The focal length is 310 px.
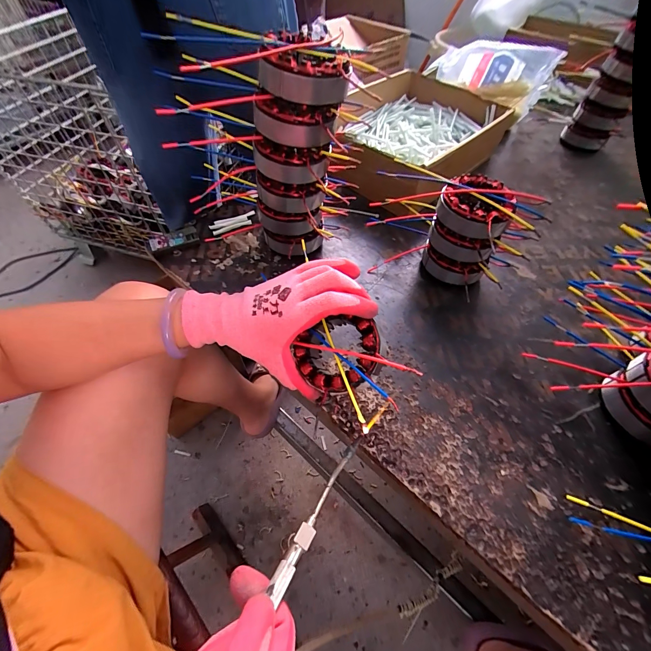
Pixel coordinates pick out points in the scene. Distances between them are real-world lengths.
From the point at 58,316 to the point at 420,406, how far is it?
0.363 meters

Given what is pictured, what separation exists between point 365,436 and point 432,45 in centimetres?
185.9

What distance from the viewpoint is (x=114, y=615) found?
0.257 m

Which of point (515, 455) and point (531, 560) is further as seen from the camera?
point (515, 455)

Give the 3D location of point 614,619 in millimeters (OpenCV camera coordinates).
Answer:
(226, 230, 243)

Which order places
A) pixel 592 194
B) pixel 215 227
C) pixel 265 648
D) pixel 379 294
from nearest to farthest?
pixel 265 648, pixel 379 294, pixel 215 227, pixel 592 194

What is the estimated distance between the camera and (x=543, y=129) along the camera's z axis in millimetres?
707

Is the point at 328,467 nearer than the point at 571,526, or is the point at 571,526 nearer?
the point at 571,526

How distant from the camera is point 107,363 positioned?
0.293 metres

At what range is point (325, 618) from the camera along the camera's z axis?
0.649m

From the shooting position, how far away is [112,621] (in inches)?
9.96

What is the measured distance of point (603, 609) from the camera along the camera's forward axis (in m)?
0.246

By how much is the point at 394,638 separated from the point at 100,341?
0.789 m

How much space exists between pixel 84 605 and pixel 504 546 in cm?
35.3

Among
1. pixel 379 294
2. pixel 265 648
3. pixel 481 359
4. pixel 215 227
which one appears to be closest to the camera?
pixel 265 648

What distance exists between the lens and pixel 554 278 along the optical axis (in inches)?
18.02

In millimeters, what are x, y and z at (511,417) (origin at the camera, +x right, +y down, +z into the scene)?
(200, 99, 334)

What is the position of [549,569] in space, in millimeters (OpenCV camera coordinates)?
(187, 203, 259)

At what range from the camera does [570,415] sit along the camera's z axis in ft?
1.107

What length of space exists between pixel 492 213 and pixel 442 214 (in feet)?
0.183

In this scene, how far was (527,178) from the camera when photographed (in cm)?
61.1

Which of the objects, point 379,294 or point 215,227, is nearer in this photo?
point 379,294

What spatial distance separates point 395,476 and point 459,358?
16.0cm
